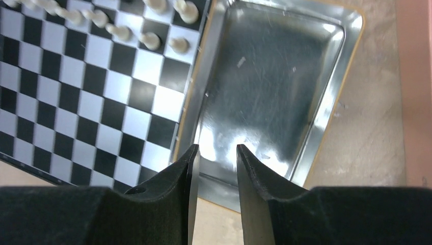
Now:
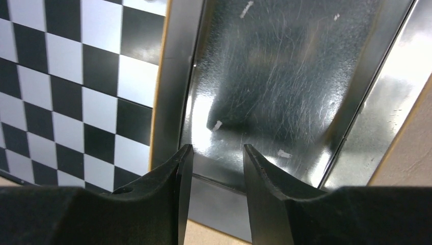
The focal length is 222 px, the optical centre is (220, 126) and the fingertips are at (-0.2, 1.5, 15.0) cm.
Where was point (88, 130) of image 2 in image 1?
[125, 138]
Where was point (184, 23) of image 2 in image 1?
[204, 69]
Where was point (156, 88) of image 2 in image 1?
[181, 109]
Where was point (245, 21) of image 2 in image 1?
[240, 68]
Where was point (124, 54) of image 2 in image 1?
[161, 85]
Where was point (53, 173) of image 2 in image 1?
[88, 173]
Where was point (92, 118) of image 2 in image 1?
[130, 129]
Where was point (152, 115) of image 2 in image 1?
[175, 128]
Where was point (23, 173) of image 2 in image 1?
[62, 174]
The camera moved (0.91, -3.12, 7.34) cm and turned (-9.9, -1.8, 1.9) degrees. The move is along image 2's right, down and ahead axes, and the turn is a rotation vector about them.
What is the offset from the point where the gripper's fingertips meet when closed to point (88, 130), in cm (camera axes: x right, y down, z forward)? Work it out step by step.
Match in image 1: (125, 138)
Lens distortion: small
Without the rotation = (125, 138) rotated by (9.9, 1.8, -1.9) degrees = (133, 103)
Shift in x = 133 − 88 = 45 px
Pixels from centre = 133 − 220 = -87 px
Depth = (focal length × move right − pixels from centre × move ahead) / shift = (222 × 0.91 − (-87) × 7.34) / 45 = (202.02 − (-638.58)) / 45 = 840.6 / 45 = 18.7 cm
Right of the camera = (x − centre x) × depth / focal length = (88 − 220) × 18.7 / 222 = -11.1 cm
Down from the camera = (y − centre y) × depth / focal length = (130 − 126) × 18.7 / 222 = 0.3 cm
Offset = (right, down, depth) − fingertips = (-11.1, 0.3, 18.7) − (-0.2, 1.5, 15.0) = (-10.9, -1.2, 3.7) cm
Between the fingers? no
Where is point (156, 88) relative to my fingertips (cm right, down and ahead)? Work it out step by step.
Match in image 1: (181, 109)
Lens distortion: small
Without the rotation = (181, 109) rotated by (9.9, 1.8, -1.9) degrees = (186, 71)
Shift in x = 186 − 156 = 30 px
Pixels from centre = 186 − 220 = -34 px
Depth = (focal length × move right − pixels from centre × move ahead) / shift = (222 × 0.91 − (-34) × 7.34) / 30 = (202.02 − (-249.56)) / 30 = 451.58 / 30 = 15.1 cm
Right of the camera = (x − centre x) × depth / focal length = (156 − 220) × 15.1 / 222 = -4.4 cm
Down from the camera = (y − centre y) × depth / focal length = (88 − 126) × 15.1 / 222 = -2.6 cm
Offset = (right, down, depth) − fingertips = (-4.4, -2.6, 15.1) − (-0.2, 1.5, 15.0) = (-4.2, -4.1, 0.1) cm
Between the fingers? no
